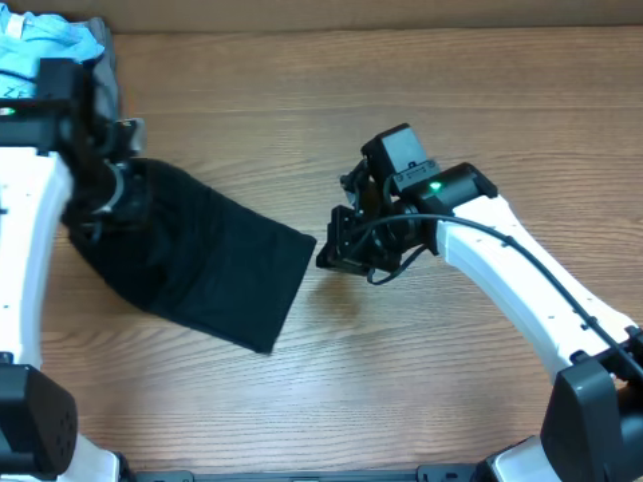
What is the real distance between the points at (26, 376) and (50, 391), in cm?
4.7
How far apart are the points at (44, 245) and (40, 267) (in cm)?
1.9
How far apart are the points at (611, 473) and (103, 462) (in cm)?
48.2
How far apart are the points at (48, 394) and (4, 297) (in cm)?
7.8
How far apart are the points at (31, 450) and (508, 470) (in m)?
0.481
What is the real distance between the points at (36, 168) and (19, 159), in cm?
1.7
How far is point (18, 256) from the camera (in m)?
0.453
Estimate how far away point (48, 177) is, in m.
0.494
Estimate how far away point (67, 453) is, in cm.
48.6
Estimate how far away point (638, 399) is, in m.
0.467
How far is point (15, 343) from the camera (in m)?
0.424
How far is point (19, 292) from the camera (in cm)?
44.7
